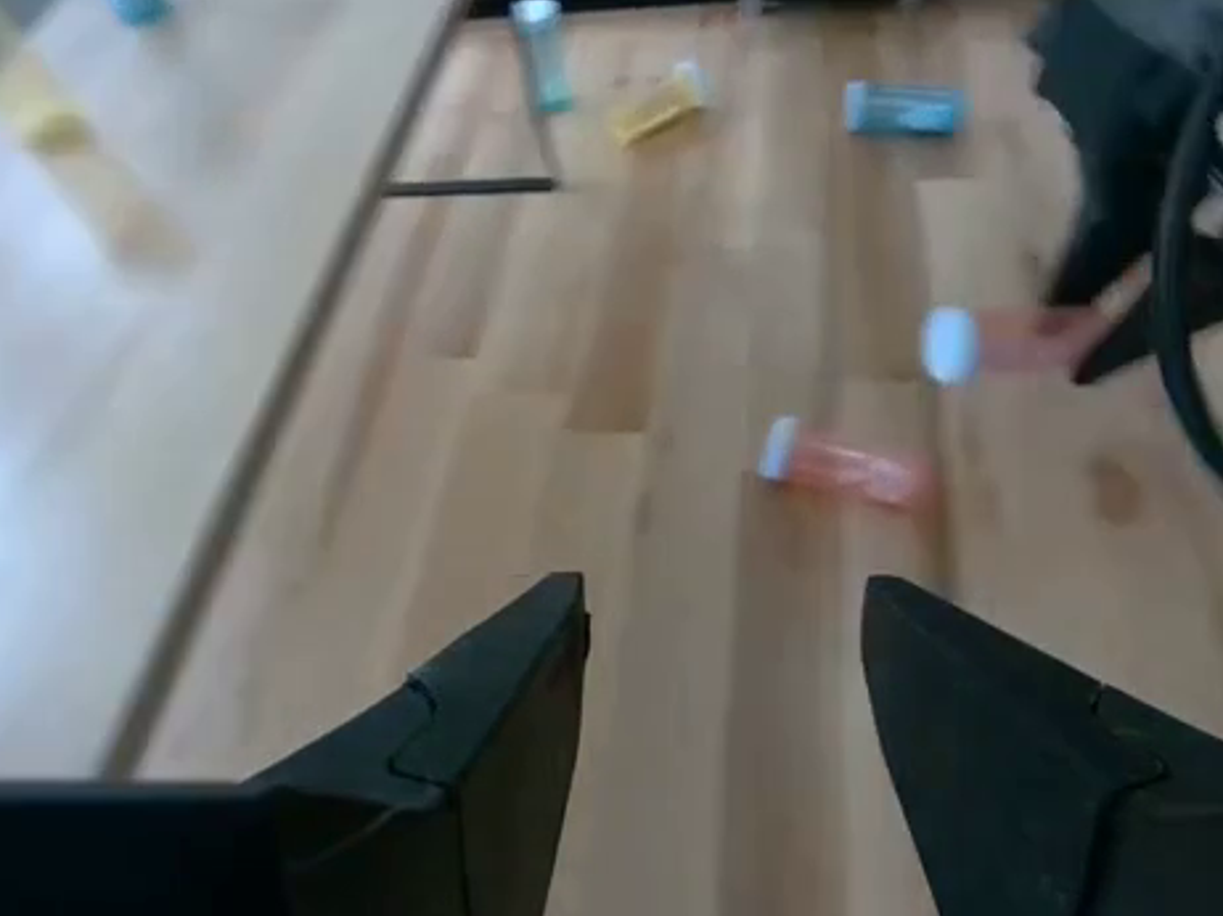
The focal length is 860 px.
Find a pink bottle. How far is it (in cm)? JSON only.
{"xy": [811, 461], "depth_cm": 37.0}
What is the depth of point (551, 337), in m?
0.431
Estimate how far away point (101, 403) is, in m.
0.235
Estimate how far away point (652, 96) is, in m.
0.518
